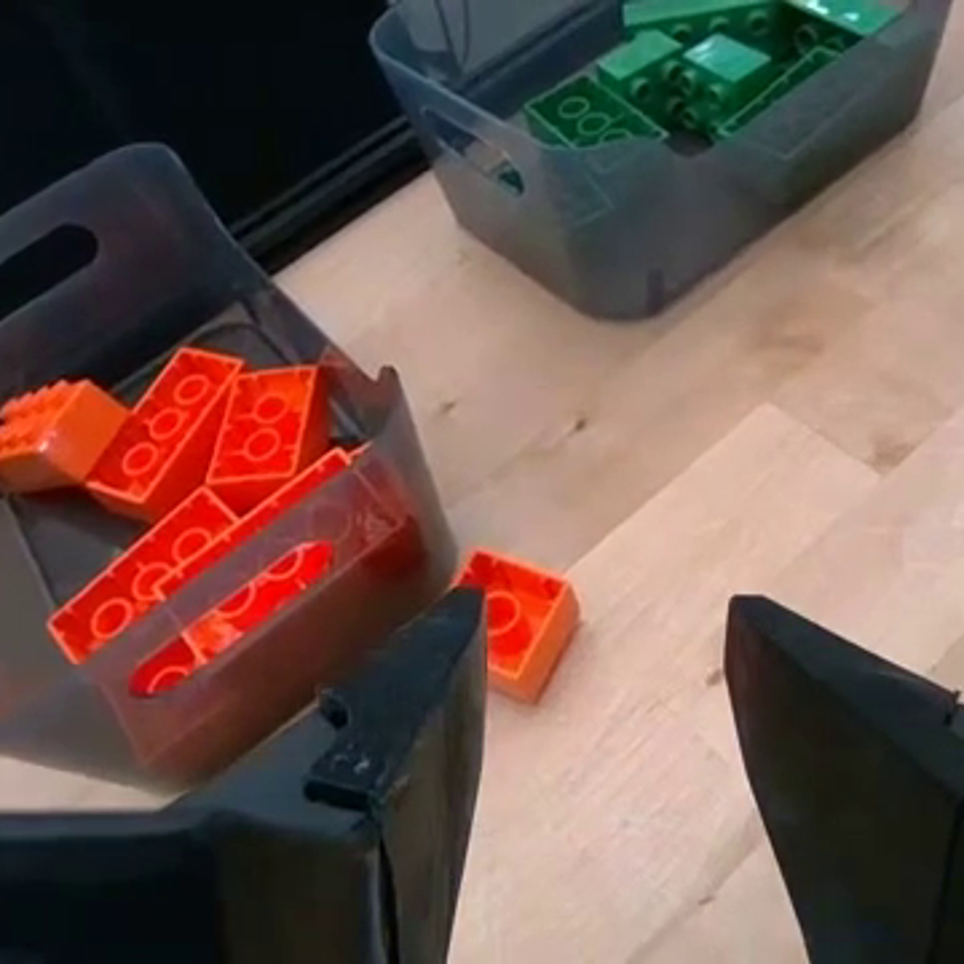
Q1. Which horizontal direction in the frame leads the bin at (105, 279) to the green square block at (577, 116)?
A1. right

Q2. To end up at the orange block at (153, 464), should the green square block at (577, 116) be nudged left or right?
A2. left

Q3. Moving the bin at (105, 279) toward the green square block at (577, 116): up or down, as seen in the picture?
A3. up

